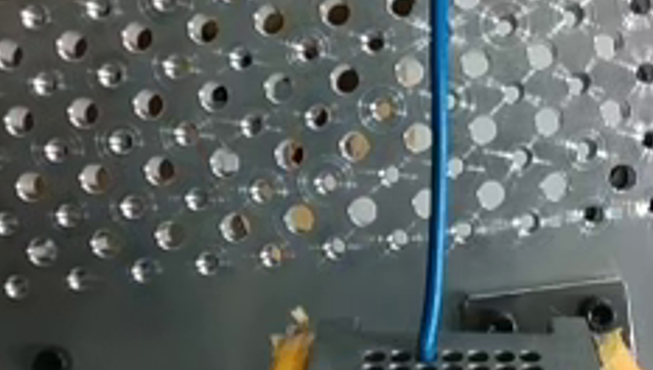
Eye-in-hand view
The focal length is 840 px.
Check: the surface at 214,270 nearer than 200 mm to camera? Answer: no
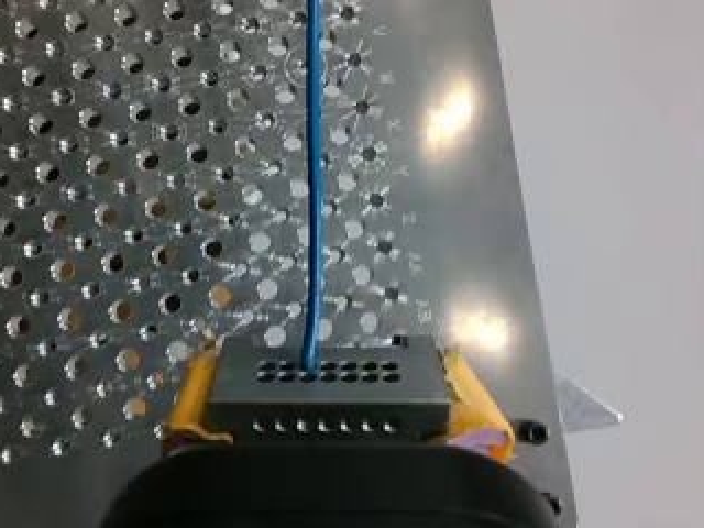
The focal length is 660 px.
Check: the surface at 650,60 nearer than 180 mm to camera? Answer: no
